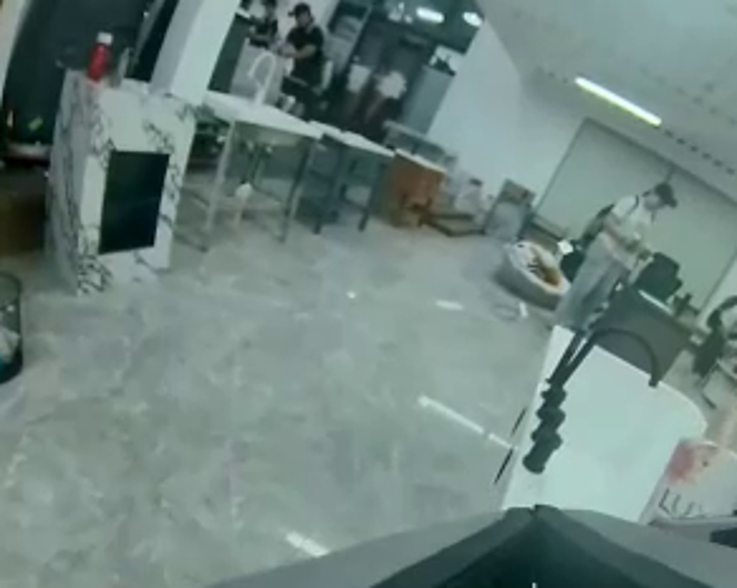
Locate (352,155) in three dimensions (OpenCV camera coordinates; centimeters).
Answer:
(-16.6, -110.0, 309.9)

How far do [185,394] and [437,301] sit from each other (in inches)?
72.61

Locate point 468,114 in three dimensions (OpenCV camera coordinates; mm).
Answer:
(1217, -2480, 4911)

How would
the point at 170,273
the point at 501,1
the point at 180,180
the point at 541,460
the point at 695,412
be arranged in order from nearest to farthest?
the point at 541,460
the point at 695,412
the point at 180,180
the point at 170,273
the point at 501,1

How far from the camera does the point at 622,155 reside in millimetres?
3895

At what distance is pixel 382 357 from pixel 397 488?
784 millimetres

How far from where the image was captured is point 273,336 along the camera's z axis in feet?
5.92

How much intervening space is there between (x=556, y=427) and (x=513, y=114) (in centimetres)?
494.9

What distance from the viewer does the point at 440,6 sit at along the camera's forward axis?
4.70 metres

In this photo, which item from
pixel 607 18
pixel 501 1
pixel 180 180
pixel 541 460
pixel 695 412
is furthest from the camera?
pixel 501 1

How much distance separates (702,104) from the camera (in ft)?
9.23

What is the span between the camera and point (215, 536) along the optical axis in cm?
93.2

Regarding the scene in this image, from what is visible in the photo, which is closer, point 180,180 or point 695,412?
point 695,412

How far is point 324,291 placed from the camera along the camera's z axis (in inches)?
92.65

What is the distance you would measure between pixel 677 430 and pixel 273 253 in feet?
8.14

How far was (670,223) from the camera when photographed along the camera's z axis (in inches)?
144.16

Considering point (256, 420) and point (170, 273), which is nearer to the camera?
point (256, 420)

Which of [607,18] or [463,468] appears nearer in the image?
[463,468]

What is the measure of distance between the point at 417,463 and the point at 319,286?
4.358 ft

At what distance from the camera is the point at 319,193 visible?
3.33 metres

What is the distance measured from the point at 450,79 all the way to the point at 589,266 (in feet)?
11.40

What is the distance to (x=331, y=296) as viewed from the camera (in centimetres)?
232.8

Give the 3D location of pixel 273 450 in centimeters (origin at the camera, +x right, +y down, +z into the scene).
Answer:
(-32.7, 49.5, 124.5)
